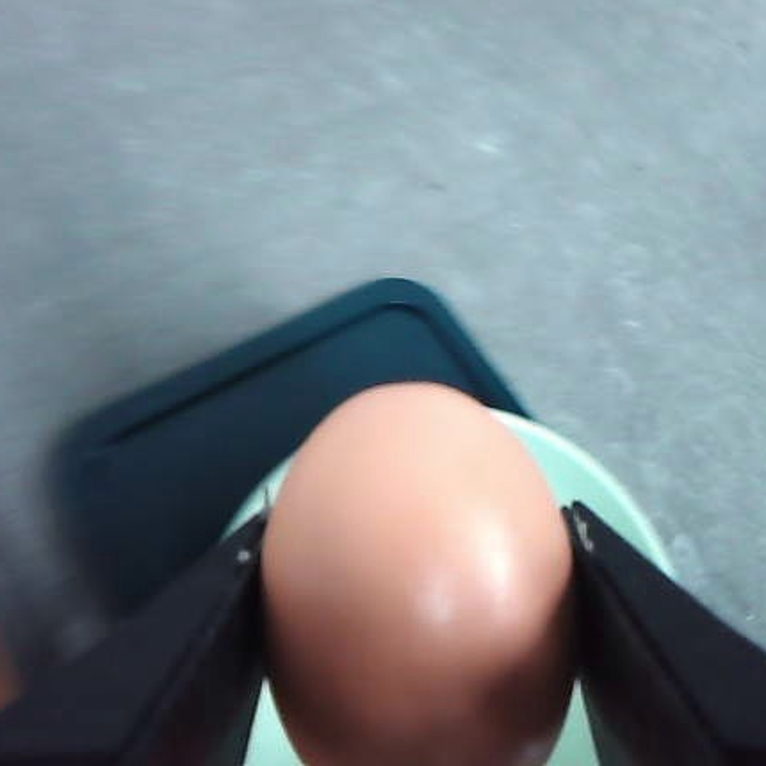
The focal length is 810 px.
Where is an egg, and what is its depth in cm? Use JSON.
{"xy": [417, 606], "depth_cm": 9.2}
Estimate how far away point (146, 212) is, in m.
0.356
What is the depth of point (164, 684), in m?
0.080
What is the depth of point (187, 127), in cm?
38.4
